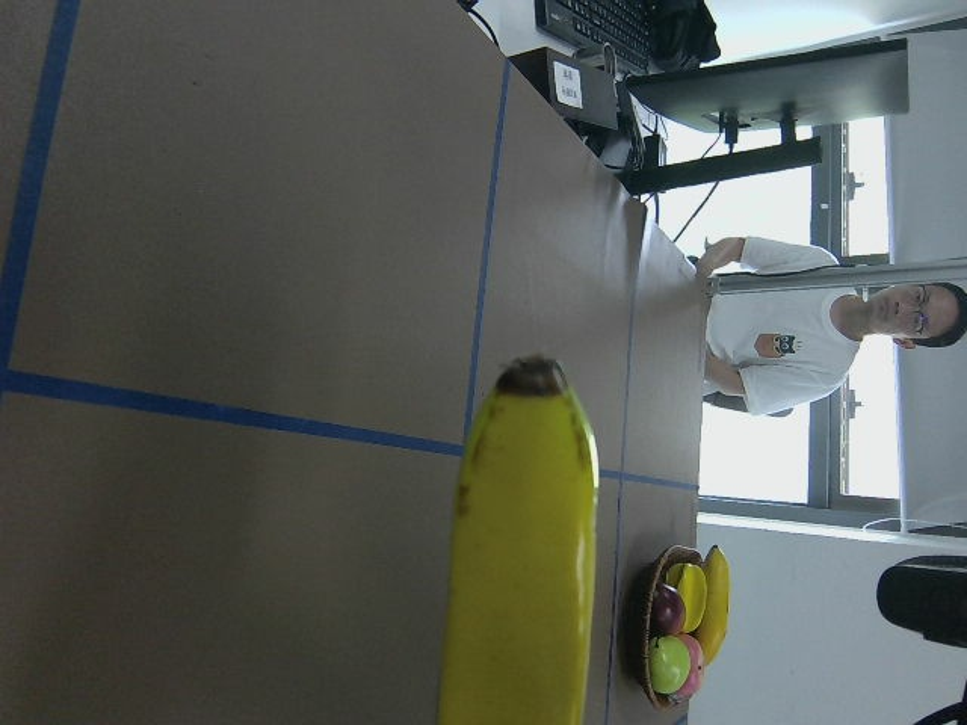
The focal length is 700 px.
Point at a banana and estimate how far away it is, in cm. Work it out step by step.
Position in the image: (713, 627)
Endpoints: (706, 665), (720, 551)
Span in the image = sqrt((720 - 706)^2 + (665 - 551)^2) = 115 px
Real span: about 17.0 cm
Distance from the camera = focal length * real span / span in the image = 700 * 17.0 / 115 = 103.5 cm
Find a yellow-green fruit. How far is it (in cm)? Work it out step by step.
Position in the image: (686, 577)
Endpoints: (681, 564), (699, 621)
Span in the image = sqrt((699 - 681)^2 + (621 - 564)^2) = 60 px
Real span: about 8.8 cm
Distance from the camera = focal length * real span / span in the image = 700 * 8.8 / 60 = 102.7 cm
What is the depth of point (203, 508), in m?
0.41
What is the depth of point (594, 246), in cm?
89.3
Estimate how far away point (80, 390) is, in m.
0.35
